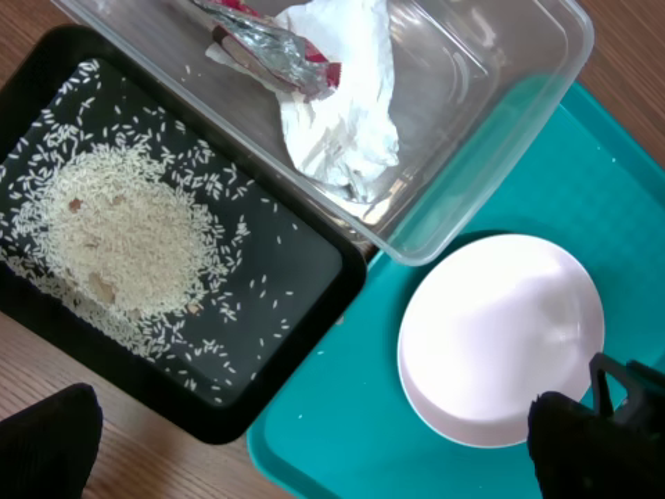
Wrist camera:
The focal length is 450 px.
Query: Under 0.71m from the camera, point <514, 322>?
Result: Yes
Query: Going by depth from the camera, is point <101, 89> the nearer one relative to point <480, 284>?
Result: Yes
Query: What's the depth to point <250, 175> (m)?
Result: 0.347m
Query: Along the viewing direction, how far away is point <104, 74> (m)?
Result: 0.320m
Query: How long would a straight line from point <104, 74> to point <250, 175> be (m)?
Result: 0.126m
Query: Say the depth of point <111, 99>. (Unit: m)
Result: 0.322m
